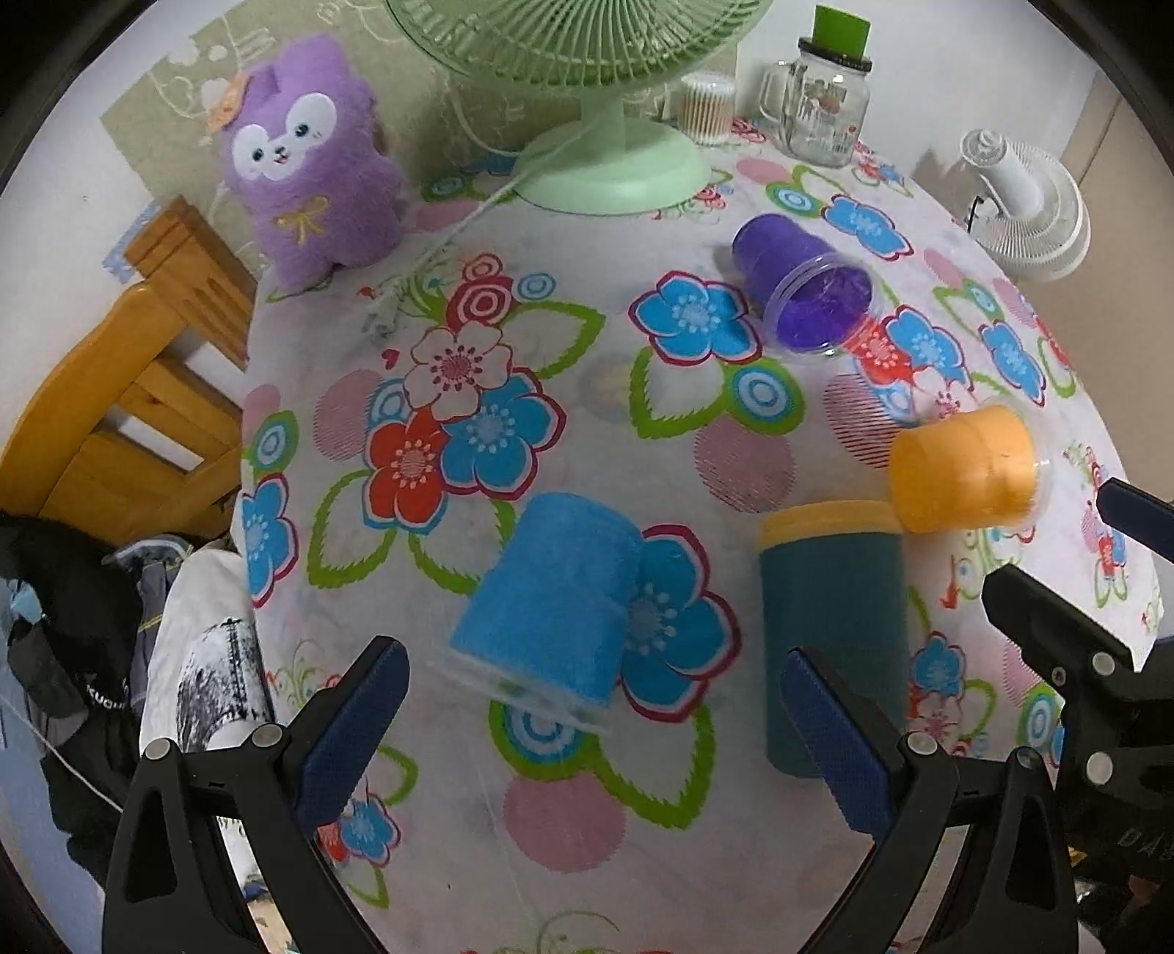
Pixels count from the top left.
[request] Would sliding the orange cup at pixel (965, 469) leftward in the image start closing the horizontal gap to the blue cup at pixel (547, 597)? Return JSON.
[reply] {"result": "yes"}
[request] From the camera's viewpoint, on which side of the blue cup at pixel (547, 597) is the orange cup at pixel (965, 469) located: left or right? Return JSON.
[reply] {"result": "right"}
